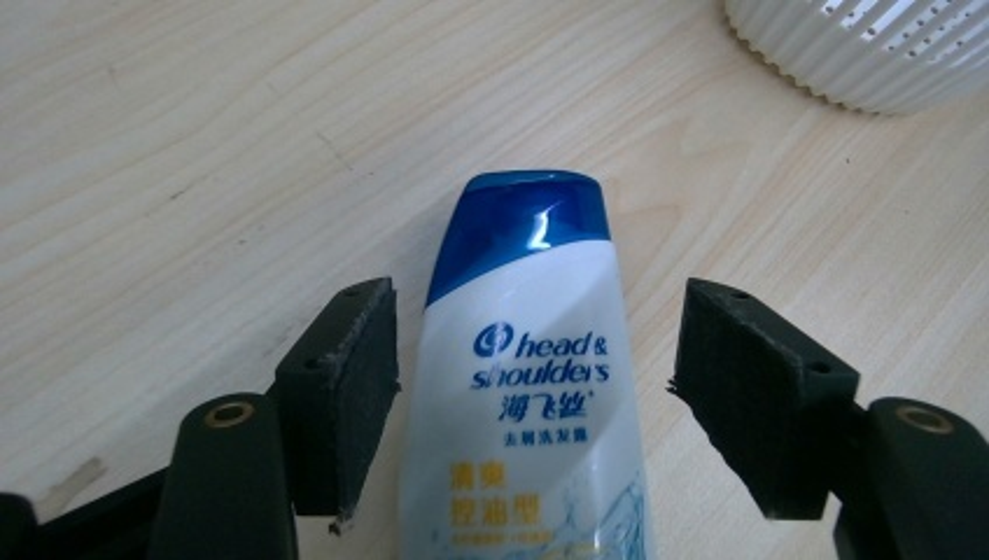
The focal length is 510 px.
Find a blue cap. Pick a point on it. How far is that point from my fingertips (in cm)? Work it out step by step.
Where the fingertips would meet: at (537, 313), depth ≈ 11.4 cm
Blue cap: at (525, 213), depth ≈ 13.3 cm
Ahead = object depth - fingertip depth = 13.3 - 11.4 = 1.9 cm
Right of the fingertips ≈ -0.1 cm
Down from the fingertips ≈ -2.5 cm
Total distance = √(ahead² + right² + down²) = √(1.9² + (-0.1)² + (-2.5)²) = 3.1 cm
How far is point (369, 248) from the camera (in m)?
0.160
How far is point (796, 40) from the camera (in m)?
0.183
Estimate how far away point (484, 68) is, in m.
0.186
